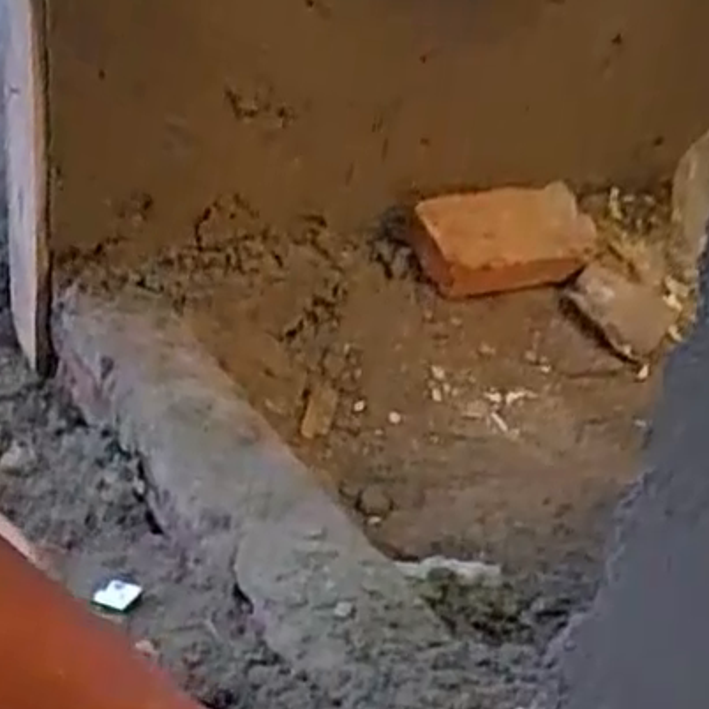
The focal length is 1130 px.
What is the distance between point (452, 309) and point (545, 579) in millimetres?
348

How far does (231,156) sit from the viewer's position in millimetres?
1132

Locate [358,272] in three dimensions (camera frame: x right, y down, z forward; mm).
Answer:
(3, -73, 1033)

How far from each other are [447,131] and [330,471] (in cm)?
37.8

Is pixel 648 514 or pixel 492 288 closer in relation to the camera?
pixel 648 514

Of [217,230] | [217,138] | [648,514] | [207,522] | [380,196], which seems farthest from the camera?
[380,196]

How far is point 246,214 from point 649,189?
1.664 feet

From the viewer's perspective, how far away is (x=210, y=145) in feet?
3.704

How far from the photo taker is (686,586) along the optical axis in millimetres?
447

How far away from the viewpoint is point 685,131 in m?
1.181

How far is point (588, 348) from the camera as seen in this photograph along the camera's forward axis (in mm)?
1095

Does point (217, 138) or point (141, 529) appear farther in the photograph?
point (217, 138)

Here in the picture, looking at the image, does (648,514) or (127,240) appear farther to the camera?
(127,240)

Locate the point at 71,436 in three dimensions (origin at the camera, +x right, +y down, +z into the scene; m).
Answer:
(-0.232, 0.067, 0.906)

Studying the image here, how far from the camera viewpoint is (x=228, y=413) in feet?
2.817

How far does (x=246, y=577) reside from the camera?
0.749 metres

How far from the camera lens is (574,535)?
86.5cm

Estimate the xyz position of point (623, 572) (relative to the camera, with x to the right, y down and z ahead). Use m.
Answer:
(0.112, 0.092, 0.475)

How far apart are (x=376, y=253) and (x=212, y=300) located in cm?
19.2

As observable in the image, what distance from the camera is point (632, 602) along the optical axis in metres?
0.476

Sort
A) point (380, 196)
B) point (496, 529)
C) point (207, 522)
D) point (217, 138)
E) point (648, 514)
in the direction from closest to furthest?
point (648, 514)
point (207, 522)
point (496, 529)
point (217, 138)
point (380, 196)

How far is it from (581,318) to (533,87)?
22.4 centimetres

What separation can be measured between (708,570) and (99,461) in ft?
1.847
